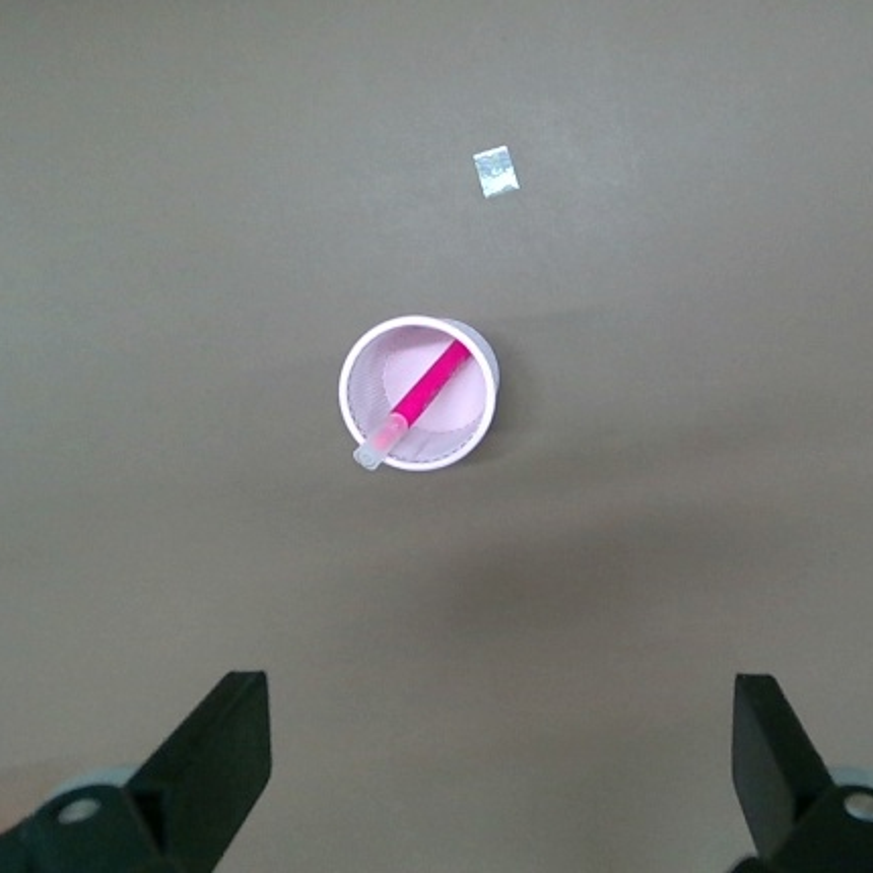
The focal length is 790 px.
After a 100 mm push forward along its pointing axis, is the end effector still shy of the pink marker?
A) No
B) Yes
B

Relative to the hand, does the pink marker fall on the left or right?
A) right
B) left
B

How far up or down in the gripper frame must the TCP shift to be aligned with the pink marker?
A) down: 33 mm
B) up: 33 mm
B

